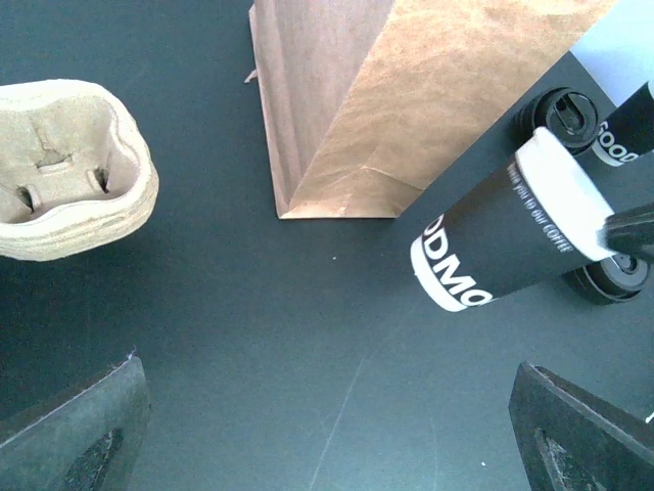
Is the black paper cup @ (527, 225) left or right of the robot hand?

right

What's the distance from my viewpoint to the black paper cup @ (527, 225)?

21.9 cm

